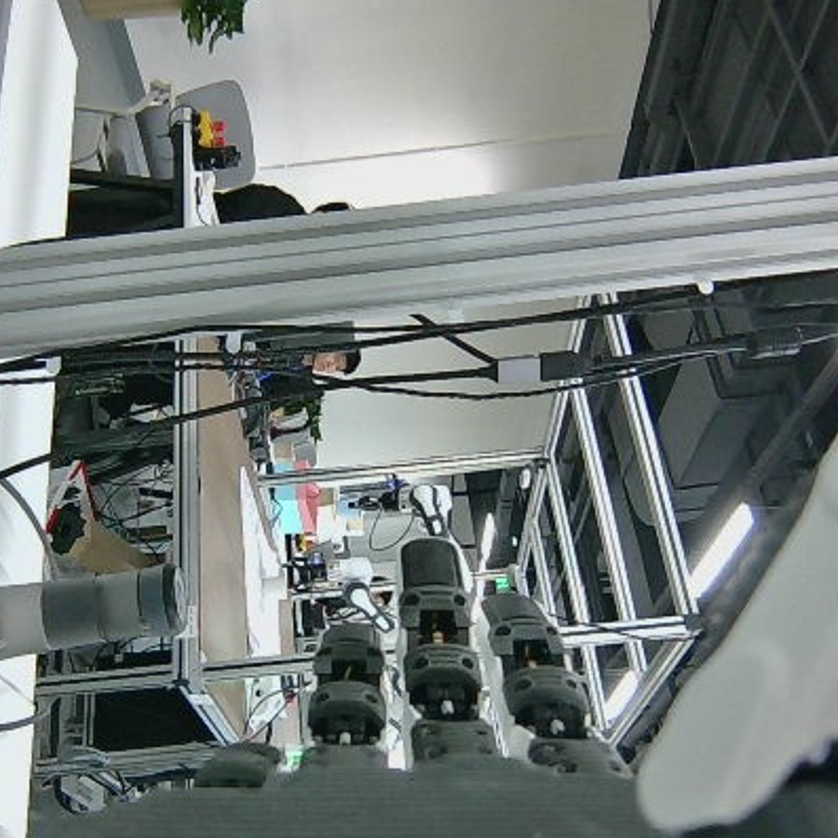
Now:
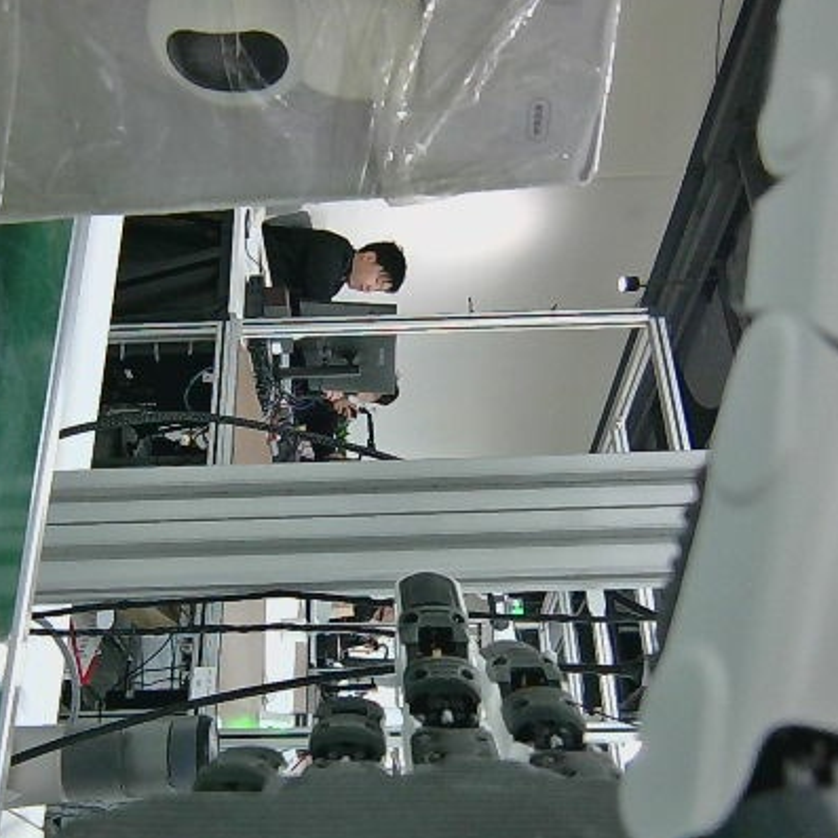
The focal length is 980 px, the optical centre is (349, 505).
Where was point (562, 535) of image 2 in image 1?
[417, 259]
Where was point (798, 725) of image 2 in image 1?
on the gripper
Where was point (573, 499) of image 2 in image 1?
[424, 230]
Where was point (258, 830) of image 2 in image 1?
on the gripper
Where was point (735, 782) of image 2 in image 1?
on the gripper
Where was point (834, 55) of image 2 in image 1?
out of view
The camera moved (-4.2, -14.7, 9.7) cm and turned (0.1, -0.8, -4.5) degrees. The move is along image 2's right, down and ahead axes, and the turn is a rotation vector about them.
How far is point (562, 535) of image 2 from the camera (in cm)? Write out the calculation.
Same point in image 1: (417, 259)
Lens distortion: small
Without the rotation = (417, 259) rotated by (-0.1, 0.8, 4.5) degrees = (450, 267)
Shift in y = 267 - 535 = -268 px
Pixels from centre = 267 - 505 = -238 px
Depth = (focal length * move down - pixels from centre * move ahead) / shift = (980 * (-14.7) - (-238) * 9.7) / (-268) = (-14406 - (-2308.6)) / (-268) = -12097.4 / (-268) = 45.1 cm
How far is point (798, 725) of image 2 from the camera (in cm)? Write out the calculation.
Same point in image 1: it moves with the camera, so can't triangulate
Depth ≈ 6.4 cm
